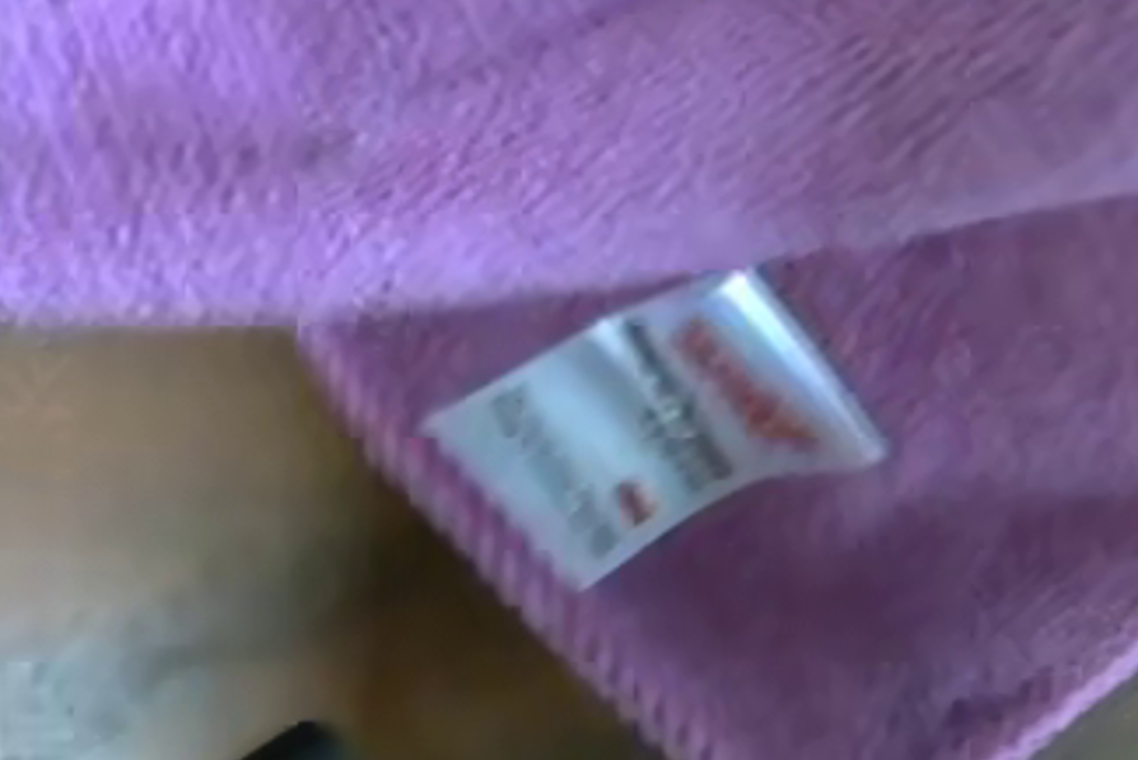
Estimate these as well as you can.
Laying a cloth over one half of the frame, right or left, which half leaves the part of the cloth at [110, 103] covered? Left.
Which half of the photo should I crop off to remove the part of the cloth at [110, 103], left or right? Left.
